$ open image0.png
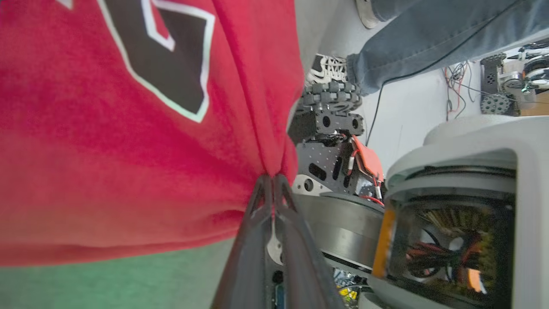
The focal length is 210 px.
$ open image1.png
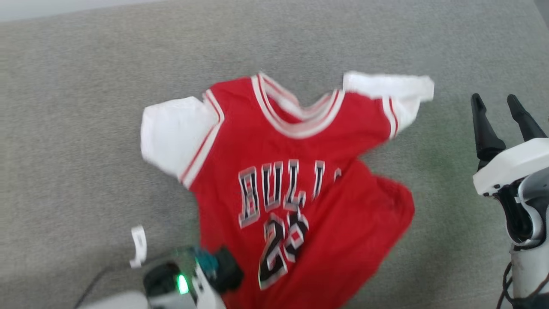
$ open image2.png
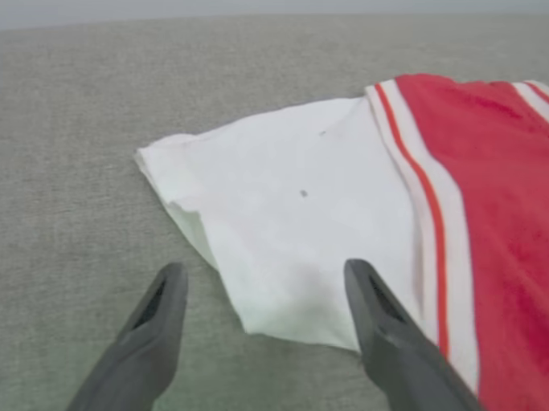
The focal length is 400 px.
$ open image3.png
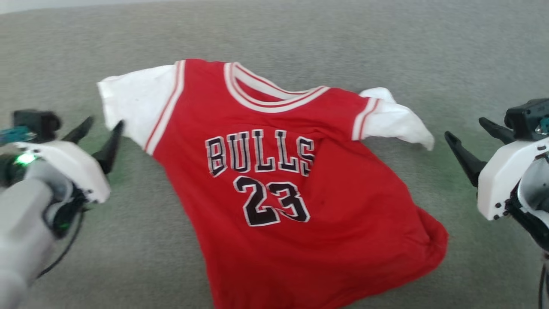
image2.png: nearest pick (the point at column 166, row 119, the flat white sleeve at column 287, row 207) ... flat white sleeve at column 287, row 207
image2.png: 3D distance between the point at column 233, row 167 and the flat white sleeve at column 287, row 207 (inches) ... 1.2
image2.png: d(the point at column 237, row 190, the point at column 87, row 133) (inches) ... 3.3
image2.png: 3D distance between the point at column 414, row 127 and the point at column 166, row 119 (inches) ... 4.9
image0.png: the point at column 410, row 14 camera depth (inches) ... 22.1
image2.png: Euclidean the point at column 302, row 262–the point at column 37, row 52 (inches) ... 8.0
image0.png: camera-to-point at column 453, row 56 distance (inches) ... 20.8
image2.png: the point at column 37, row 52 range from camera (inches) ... 9.1
